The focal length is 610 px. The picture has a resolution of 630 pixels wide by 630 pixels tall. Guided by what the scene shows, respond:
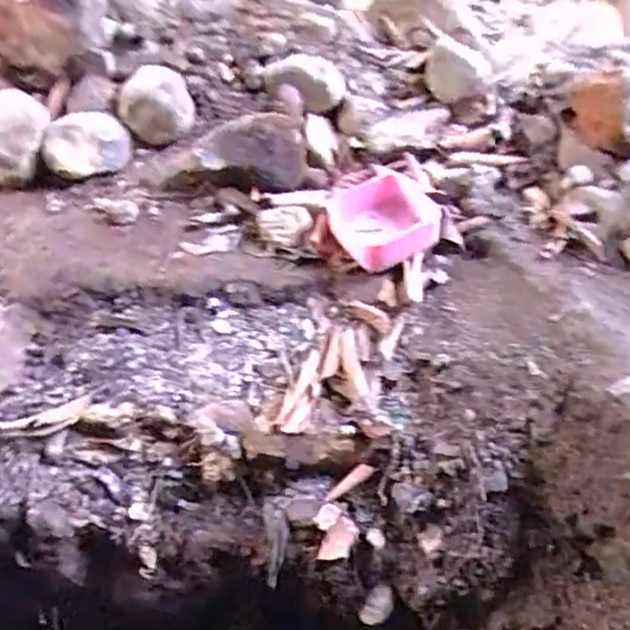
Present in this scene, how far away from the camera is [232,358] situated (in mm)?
755

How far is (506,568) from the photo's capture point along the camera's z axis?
66.2cm

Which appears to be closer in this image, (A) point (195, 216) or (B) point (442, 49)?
(A) point (195, 216)

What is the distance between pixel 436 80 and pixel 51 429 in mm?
806

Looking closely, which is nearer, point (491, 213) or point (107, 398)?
point (107, 398)

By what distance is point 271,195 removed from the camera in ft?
2.885

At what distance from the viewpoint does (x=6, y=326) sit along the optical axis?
2.457 ft

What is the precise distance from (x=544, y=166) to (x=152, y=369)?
605mm

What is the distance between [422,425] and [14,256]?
1.873ft

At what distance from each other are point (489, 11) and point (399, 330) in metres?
1.703

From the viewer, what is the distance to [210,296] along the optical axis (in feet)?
2.575

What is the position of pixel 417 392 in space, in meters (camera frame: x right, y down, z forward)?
(0.116, 0.087, 0.690)

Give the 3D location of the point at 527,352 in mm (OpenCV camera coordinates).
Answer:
(230, 41, 660)

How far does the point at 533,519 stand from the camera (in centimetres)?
63.5

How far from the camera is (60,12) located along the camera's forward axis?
942 millimetres

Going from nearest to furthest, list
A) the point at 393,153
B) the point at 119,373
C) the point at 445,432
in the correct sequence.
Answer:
1. the point at 445,432
2. the point at 119,373
3. the point at 393,153

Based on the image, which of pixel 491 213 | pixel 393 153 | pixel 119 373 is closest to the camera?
pixel 119 373

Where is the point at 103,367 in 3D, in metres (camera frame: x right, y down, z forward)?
(-0.255, 0.063, 0.736)

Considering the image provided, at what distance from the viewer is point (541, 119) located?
0.915 metres

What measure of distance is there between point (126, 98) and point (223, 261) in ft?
1.065

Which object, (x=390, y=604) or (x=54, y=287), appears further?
(x=54, y=287)

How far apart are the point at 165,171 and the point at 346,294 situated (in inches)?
14.25

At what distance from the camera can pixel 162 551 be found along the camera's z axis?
70.8cm
